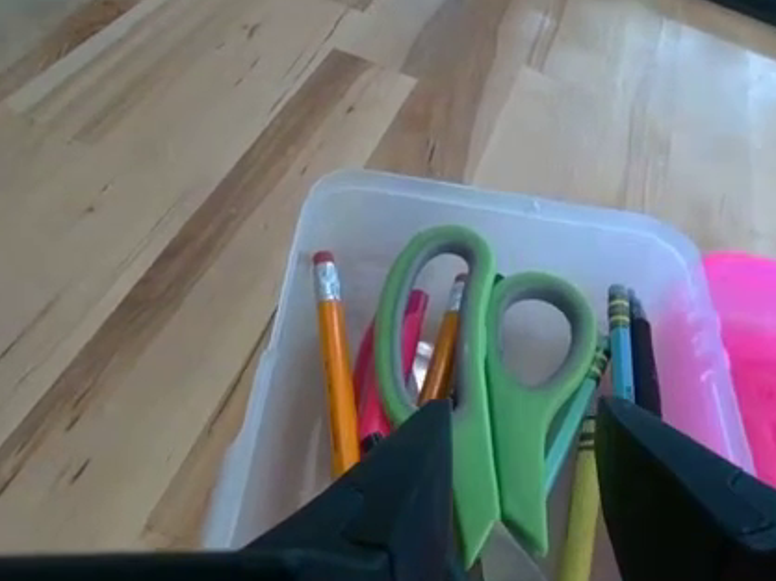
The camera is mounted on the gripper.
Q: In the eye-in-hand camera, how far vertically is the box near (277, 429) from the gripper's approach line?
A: down by 0.036 m
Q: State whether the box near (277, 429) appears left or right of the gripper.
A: left
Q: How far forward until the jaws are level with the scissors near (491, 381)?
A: roughly 0.044 m
